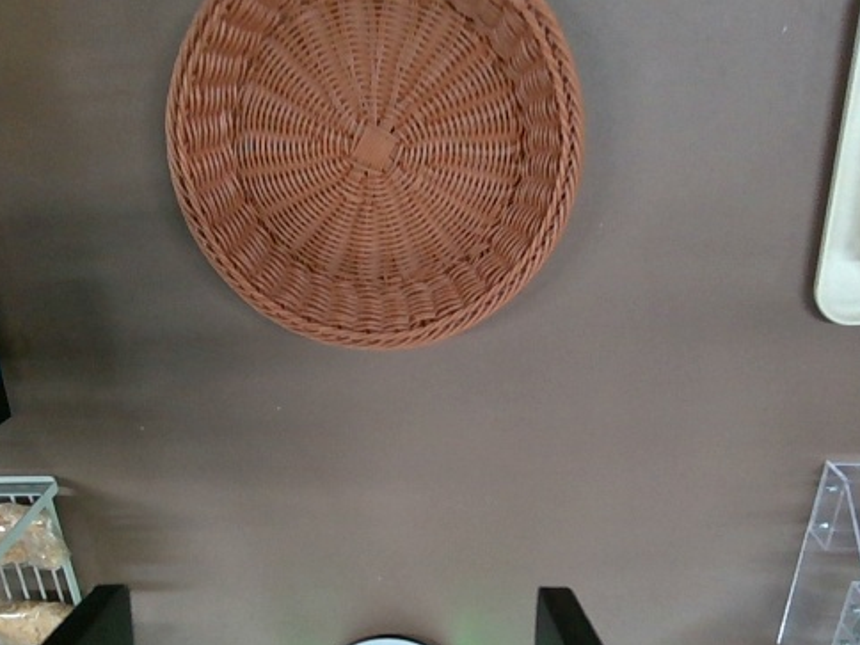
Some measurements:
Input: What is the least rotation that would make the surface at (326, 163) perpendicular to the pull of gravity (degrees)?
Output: 1 degree.
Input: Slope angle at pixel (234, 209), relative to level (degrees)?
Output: 55 degrees.
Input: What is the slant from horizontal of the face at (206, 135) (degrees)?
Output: 56 degrees.
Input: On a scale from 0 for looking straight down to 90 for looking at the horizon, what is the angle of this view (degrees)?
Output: 20 degrees.
